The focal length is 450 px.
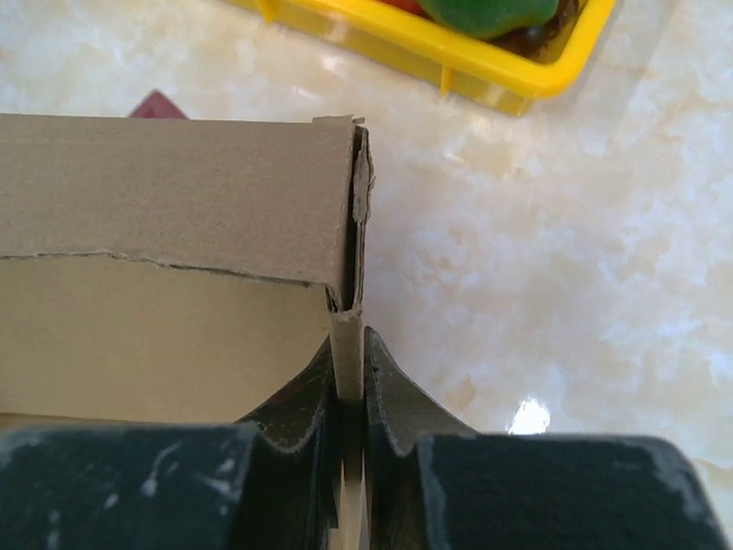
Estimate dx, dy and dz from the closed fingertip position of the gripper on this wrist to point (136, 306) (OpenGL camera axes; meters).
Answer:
(-0.082, 0.010, -0.018)

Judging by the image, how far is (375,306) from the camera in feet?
0.876

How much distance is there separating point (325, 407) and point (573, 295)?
21.0 cm

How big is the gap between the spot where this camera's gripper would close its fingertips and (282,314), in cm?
3.0

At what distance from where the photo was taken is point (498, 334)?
0.256m

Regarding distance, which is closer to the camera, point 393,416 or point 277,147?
point 393,416

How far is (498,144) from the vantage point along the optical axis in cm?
27.0

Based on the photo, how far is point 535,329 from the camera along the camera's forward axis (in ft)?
0.834

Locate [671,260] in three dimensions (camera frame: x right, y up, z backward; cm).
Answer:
(17.1, 1.0, -24.9)

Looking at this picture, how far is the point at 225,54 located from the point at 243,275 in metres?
0.281

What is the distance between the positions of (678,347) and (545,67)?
16.6 centimetres

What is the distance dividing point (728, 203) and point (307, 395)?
27.6 cm

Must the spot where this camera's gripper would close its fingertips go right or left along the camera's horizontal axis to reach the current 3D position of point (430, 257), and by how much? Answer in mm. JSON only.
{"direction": "right", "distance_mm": 41}

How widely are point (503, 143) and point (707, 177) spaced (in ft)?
0.378

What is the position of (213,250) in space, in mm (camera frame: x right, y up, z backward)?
(-27, 5, -78)

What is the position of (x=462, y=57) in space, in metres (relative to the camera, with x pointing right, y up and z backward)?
(0.046, 0.107, -0.216)

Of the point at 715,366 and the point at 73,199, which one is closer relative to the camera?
the point at 73,199

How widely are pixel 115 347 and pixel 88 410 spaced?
0.212 ft

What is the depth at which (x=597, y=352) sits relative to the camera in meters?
0.249

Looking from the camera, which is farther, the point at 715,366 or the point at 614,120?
the point at 614,120

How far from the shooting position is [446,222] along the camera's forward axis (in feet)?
0.880

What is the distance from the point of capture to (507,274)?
260mm

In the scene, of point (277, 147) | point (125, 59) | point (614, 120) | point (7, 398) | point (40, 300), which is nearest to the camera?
point (277, 147)

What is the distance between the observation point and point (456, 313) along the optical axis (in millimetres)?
261

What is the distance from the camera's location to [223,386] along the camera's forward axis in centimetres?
20.0

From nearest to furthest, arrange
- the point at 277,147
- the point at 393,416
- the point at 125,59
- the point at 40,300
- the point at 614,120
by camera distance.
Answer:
the point at 393,416 → the point at 277,147 → the point at 40,300 → the point at 614,120 → the point at 125,59

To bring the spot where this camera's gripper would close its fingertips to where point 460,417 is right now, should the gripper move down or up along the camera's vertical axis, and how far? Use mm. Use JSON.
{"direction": "down", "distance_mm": 58}
